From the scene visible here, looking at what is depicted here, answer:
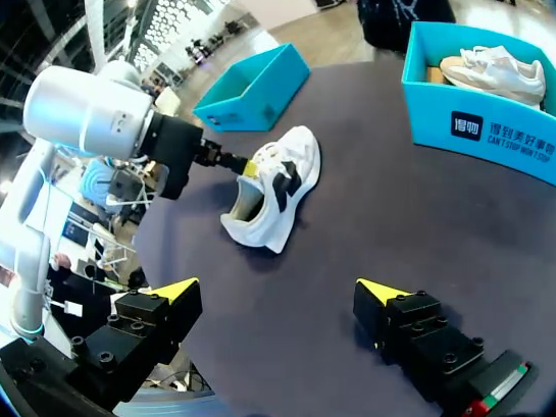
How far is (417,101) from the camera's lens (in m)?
0.25

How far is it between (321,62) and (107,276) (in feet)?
15.09

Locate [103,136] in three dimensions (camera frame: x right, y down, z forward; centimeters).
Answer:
(-20.3, -8.3, 17.8)

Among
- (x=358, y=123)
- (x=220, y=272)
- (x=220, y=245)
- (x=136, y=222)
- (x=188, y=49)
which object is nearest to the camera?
(x=358, y=123)

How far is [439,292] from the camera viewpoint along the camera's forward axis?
0.729 ft

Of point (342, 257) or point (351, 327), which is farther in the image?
point (342, 257)

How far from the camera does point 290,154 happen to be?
40.7 cm

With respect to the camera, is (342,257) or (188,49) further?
(188,49)

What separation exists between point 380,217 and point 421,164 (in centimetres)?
12.8

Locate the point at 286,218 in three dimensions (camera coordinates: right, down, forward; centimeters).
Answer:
(1.5, 1.9, 40.3)

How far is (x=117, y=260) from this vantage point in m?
2.95

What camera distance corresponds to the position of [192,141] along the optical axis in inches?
10.31

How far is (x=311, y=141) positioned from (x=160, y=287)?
0.62 metres

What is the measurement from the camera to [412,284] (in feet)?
0.82

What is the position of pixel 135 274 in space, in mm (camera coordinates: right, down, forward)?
(-1836, 862, 2227)

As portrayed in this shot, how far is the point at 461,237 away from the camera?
231mm

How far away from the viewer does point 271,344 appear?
1.074 feet

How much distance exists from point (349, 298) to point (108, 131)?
1.308ft

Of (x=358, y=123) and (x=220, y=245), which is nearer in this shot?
(x=358, y=123)

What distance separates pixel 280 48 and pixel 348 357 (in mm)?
854

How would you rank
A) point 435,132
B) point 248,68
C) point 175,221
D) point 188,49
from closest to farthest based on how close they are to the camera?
1. point 435,132
2. point 175,221
3. point 248,68
4. point 188,49

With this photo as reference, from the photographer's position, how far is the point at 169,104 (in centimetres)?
251.0

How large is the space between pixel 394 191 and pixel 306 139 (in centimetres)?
20.5
